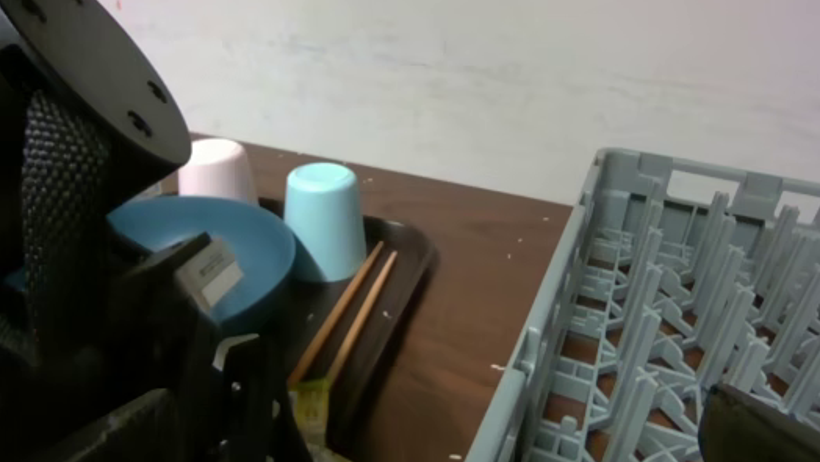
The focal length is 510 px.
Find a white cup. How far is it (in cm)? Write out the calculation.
Pixel: (216, 174)
Endpoints: (217, 196), (224, 140)
Size in the image = √((224 − 217)² + (196 − 140)²) = 56 px
Actual size ≈ 5.2 cm
Depth = focal length × actual size ÷ size in the image = 510 × 5.2 ÷ 56 = 47.4 cm
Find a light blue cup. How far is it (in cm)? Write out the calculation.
Pixel: (324, 218)
Endpoints: (316, 163), (331, 281)
Size in the image = √((331 − 316)² + (281 − 163)²) = 119 px
Actual size ≈ 10.0 cm
Depth = focal length × actual size ÷ size in the image = 510 × 10.0 ÷ 119 = 42.9 cm
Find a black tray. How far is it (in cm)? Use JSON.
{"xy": [310, 299], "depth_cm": 40.9}
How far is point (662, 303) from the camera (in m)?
0.41
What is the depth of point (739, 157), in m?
0.53
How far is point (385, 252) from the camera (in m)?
0.47
